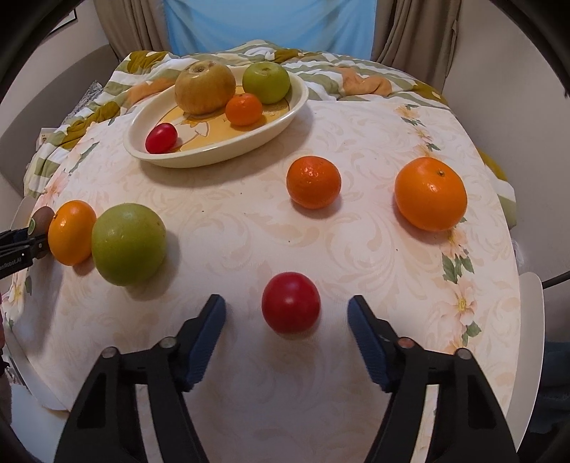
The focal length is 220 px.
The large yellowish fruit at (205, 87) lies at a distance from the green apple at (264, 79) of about 0.06 m.
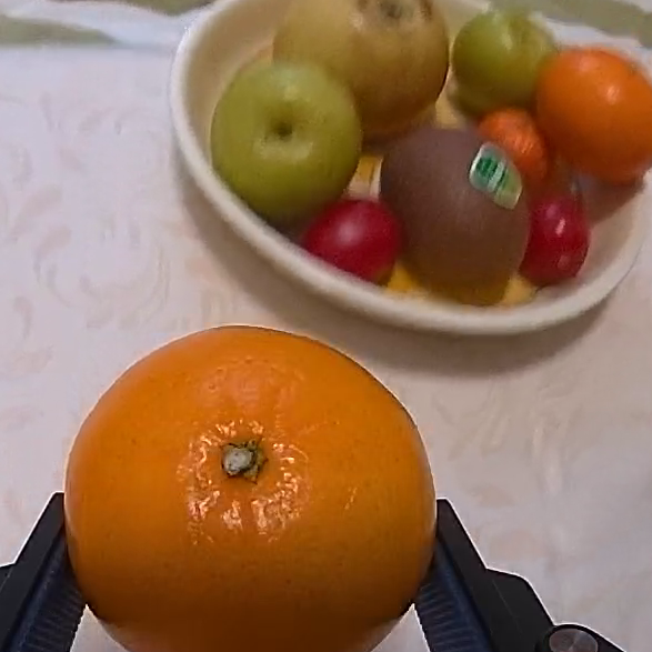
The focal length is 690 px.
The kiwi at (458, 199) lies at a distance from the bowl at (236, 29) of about 0.13 m.
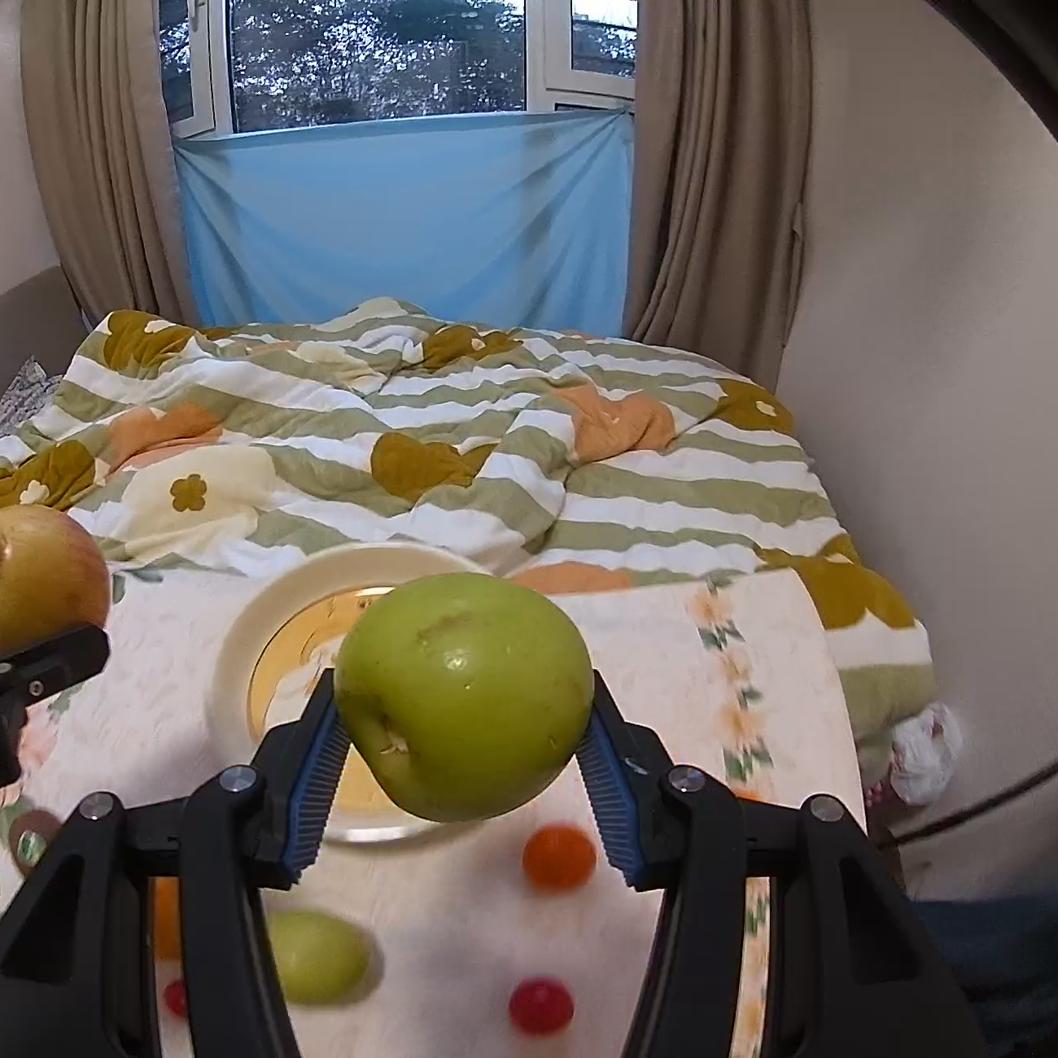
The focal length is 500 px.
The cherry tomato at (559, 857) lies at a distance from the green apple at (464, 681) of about 0.18 m.
